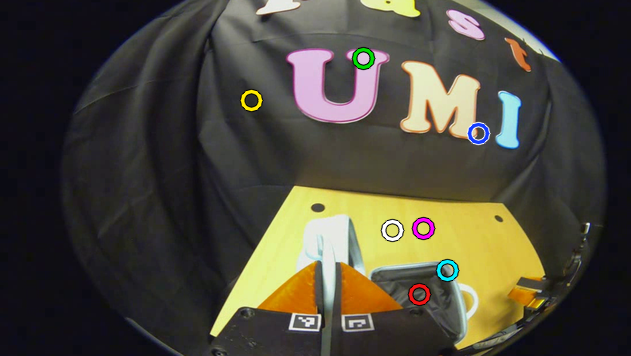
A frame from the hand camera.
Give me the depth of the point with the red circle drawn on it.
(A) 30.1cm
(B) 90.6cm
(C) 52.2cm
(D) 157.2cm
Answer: A
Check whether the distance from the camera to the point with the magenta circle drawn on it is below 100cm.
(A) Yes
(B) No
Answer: A
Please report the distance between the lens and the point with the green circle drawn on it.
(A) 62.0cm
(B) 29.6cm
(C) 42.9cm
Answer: C
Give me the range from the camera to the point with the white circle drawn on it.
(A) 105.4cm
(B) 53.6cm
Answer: B
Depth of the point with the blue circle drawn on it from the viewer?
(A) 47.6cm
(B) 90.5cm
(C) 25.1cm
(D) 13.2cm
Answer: A
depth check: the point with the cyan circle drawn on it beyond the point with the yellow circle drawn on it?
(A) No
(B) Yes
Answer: A
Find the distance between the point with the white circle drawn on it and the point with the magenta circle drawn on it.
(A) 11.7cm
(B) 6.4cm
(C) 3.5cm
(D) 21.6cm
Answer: A
